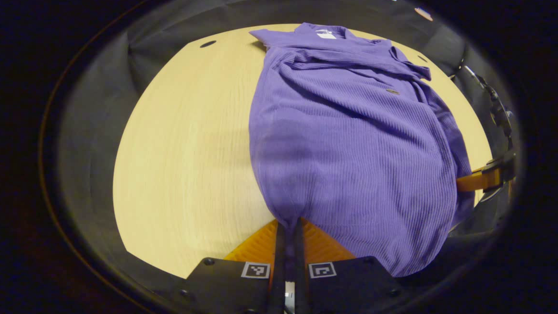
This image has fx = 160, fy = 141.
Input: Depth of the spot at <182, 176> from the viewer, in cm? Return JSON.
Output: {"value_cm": 18.4}
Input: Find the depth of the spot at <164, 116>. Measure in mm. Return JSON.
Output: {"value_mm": 239}
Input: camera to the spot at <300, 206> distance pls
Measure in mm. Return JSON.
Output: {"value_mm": 141}
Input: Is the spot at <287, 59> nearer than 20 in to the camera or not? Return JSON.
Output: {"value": true}
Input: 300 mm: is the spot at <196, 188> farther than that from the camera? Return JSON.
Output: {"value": false}
